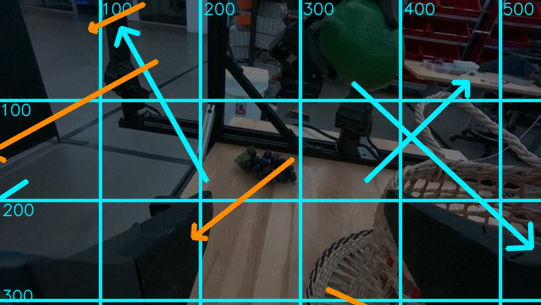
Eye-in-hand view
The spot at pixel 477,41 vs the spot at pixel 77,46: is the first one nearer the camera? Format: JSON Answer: {"estimate": true}
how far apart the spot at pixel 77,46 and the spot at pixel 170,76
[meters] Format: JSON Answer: {"estimate_m": 2.13}
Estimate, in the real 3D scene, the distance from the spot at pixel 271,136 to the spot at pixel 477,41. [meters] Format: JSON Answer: {"estimate_m": 4.09}
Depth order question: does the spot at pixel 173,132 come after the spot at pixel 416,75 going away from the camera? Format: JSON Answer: {"estimate": false}
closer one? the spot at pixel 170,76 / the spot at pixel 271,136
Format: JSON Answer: {"estimate": "spot at pixel 271,136"}
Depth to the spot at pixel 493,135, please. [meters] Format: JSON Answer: {"estimate_m": 2.78}
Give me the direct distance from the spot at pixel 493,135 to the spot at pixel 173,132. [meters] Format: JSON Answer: {"estimate_m": 3.25}
